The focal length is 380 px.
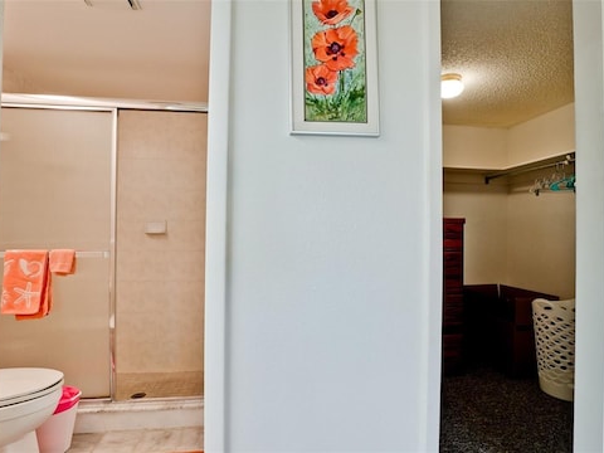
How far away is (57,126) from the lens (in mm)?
2445

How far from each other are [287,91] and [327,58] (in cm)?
16

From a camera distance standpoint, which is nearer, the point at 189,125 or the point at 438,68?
the point at 438,68

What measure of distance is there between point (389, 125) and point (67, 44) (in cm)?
202

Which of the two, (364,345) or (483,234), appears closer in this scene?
(364,345)

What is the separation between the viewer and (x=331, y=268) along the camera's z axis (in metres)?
1.18

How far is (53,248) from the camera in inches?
96.6

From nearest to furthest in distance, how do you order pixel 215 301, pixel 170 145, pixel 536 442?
1. pixel 215 301
2. pixel 536 442
3. pixel 170 145

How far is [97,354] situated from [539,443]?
254 centimetres

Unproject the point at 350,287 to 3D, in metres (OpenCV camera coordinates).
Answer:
(0.15, 0.19, 1.18)

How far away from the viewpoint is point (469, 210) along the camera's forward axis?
3406 mm

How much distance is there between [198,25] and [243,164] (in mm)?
1266

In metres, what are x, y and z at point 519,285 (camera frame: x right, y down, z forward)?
(1.92, 0.52, 3.26)

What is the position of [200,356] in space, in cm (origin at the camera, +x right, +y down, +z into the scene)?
(-68, 88, 264)

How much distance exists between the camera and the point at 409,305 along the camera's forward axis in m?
1.19

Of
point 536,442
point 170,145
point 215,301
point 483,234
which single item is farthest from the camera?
point 483,234

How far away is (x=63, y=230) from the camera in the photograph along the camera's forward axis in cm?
247

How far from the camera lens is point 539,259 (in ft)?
9.94

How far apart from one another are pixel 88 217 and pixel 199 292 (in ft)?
2.75

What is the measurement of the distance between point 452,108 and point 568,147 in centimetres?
89

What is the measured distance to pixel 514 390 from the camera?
2425mm

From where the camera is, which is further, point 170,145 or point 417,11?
point 170,145

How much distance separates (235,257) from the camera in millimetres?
1145
